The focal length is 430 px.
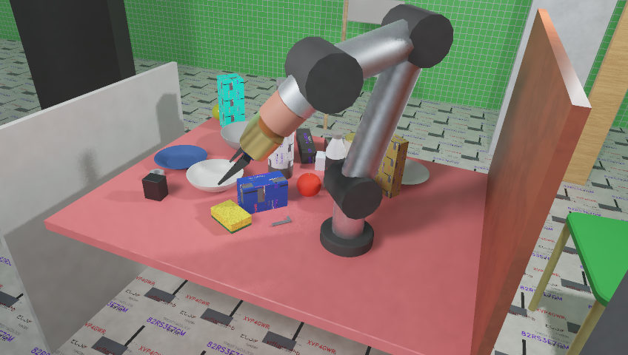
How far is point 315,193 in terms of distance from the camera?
1.185 m

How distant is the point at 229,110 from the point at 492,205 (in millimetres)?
926

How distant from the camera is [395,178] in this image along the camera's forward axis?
1193mm

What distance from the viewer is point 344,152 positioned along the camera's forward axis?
119.4 centimetres

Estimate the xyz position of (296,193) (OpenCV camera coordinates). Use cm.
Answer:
(-5.0, 4.6, 122.1)

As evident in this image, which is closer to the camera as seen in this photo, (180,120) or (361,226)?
(361,226)

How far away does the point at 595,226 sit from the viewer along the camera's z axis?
140.3 centimetres

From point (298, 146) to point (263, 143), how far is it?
2.358ft

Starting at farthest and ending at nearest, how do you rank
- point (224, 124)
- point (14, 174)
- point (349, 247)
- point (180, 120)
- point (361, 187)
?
point (180, 120) → point (224, 124) → point (14, 174) → point (349, 247) → point (361, 187)

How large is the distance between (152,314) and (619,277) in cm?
151.7

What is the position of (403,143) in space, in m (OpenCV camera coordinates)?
(0.239, -0.092, 1.141)

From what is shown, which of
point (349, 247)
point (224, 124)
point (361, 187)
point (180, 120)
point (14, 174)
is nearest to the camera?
point (361, 187)

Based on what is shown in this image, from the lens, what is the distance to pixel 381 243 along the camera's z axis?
1.047 metres

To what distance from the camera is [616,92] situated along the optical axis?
227.1 cm

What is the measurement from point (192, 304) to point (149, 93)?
805 millimetres

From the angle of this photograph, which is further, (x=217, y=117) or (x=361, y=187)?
(x=217, y=117)

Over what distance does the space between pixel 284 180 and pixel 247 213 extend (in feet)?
0.438

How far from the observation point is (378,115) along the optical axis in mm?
863

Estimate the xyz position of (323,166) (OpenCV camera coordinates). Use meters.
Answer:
(0.031, -0.034, 1.329)

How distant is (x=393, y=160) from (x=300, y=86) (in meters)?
0.550

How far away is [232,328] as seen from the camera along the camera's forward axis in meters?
1.537

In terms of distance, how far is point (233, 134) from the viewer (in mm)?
1474
